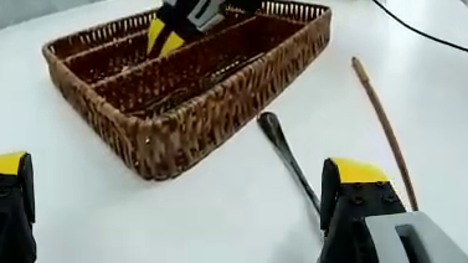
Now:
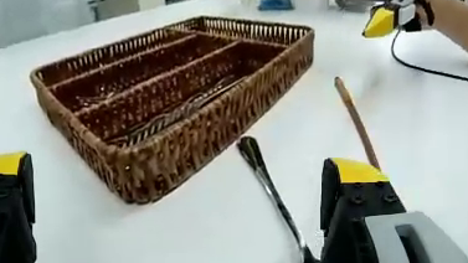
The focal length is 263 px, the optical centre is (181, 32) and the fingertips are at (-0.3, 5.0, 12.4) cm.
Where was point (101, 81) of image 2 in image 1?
[115, 54]
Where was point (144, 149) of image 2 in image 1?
[167, 121]
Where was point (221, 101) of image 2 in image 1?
[244, 73]
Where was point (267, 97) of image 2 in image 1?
[286, 73]
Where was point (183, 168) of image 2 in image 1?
[204, 142]
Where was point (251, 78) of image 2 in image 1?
[272, 52]
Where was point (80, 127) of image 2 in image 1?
[97, 98]
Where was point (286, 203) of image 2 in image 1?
[308, 179]
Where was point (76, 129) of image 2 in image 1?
[92, 101]
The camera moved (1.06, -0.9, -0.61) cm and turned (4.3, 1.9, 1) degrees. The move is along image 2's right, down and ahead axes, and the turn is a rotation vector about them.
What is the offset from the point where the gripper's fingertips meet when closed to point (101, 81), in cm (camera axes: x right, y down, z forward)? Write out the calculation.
In image 1: (115, 54)
Lens distortion: small
With the camera's turn undone = (115, 54) rotated by (-4.3, -1.9, -1) degrees = (106, 76)
Shift in x = 106 - 101 = 5 px, too small to triangulate
Depth ≈ 30.9 cm
Right of the camera ≈ -9.9 cm
Down from the camera ≈ 5.9 cm
Offset = (right, down, depth) - fingertips = (-9.9, 5.9, 30.9) - (-0.3, 5.0, 12.4) = (-9.6, 0.9, 18.5) cm
Between the fingers? no
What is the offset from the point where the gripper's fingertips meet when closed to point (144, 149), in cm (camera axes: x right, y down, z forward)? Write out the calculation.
In image 1: (167, 121)
Lens distortion: too large to triangulate
Depth ≈ 15.2 cm
Right of the camera ≈ -2.3 cm
Down from the camera ≈ 7.3 cm
Offset = (right, down, depth) - fingertips = (-2.3, 7.3, 15.2) - (-0.3, 5.0, 12.4) = (-2.0, 2.3, 2.8) cm
Between the fingers? no
